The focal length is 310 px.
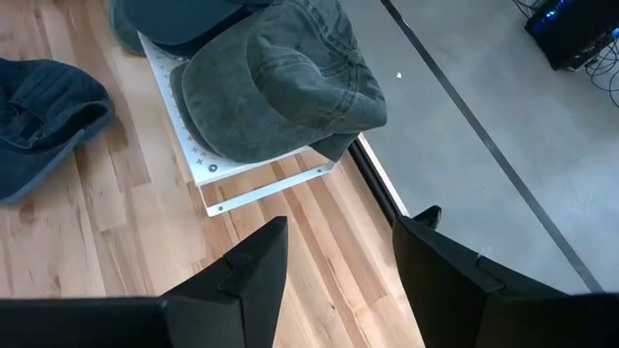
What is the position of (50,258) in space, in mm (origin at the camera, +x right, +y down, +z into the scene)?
(-341, 109, 399)

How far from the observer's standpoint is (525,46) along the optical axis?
7.673 feet

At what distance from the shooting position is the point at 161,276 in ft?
1.37

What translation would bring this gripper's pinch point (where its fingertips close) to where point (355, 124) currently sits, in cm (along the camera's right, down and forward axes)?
(3.2, -7.1, 22.3)

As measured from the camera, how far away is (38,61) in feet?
1.59

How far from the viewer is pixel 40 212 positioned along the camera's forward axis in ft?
1.38

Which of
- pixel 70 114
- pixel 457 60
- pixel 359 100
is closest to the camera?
pixel 359 100

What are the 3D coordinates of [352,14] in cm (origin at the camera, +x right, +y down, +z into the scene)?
(24.6, -106.5, 207.5)

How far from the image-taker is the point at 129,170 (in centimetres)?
47.0

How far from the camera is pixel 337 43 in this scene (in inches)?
14.13

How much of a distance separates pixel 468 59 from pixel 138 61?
7.073 ft

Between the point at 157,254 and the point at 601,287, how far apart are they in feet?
6.72

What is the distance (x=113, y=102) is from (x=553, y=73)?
2.78m

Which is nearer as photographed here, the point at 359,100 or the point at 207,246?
the point at 359,100

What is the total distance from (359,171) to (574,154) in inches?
81.94

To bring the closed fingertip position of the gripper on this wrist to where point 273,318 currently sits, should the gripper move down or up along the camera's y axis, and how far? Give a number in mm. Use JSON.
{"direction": "down", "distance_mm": 20}

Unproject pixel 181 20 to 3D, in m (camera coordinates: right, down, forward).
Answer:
(-0.162, -0.186, 0.376)

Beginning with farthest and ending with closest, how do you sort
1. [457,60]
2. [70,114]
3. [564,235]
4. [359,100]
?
[457,60], [564,235], [70,114], [359,100]

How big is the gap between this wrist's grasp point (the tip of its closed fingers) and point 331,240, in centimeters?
38.9

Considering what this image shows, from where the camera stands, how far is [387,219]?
0.53m

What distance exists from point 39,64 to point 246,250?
23.69 inches

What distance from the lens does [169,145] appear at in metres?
0.50

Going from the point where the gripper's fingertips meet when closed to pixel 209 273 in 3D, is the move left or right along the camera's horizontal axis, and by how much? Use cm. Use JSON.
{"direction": "left", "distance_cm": 3.3}

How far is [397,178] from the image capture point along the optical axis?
1581 mm

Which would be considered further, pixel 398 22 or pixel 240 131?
pixel 398 22

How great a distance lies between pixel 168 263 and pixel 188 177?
0.430 feet

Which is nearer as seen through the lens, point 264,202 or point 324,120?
point 324,120
